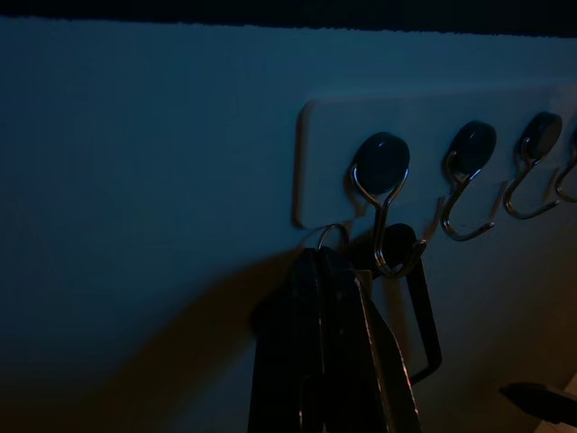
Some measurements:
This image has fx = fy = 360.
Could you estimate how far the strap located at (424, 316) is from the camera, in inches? 6.2 in
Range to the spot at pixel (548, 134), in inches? 5.7 in
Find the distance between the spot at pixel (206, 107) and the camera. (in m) 0.084 m
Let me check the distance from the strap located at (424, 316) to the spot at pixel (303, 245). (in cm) 7.6 cm
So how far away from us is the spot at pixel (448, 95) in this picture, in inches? 4.6 in
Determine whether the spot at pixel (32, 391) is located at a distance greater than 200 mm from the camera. nope
